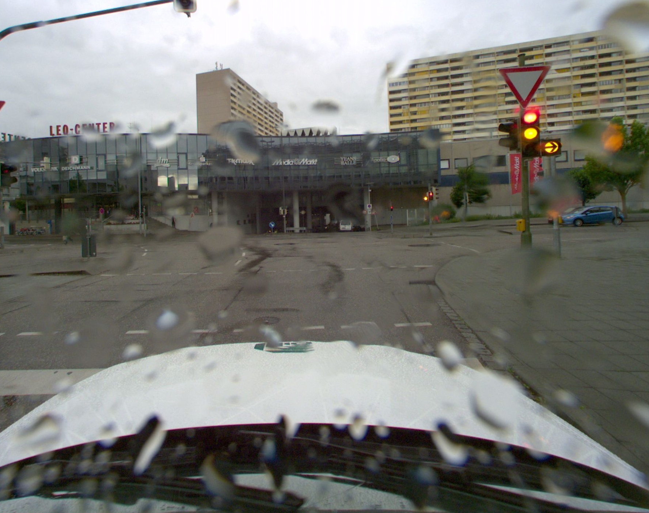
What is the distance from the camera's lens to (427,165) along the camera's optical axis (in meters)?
46.9

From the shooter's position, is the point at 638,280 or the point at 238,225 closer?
the point at 638,280

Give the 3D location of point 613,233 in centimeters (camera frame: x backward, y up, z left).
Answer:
(-1971, 128, -1415)

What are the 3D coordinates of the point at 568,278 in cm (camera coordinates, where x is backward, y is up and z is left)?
(-782, -36, -473)

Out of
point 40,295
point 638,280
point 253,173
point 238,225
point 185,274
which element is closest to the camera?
point 40,295

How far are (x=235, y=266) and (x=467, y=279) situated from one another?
6232mm

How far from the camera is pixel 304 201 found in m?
57.8

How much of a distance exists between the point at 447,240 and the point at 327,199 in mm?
40114

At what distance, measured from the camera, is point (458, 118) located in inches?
268

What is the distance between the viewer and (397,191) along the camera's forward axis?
181 feet

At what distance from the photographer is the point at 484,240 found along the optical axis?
1813 cm

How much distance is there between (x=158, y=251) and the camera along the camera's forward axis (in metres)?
17.0

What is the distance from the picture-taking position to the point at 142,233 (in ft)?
130

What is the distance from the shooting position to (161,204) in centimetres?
4498

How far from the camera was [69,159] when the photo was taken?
37.7 meters

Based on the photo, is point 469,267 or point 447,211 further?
point 447,211

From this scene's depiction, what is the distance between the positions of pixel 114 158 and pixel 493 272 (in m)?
43.0

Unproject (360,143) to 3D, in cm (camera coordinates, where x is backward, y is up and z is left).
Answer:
(-4690, 1493, -461)

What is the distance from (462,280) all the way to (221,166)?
39.7 m

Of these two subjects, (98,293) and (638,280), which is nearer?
(98,293)

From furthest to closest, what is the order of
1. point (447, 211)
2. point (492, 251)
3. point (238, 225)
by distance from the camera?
point (238, 225) > point (447, 211) > point (492, 251)

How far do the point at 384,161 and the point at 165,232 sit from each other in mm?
29870

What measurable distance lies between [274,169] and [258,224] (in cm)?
1577
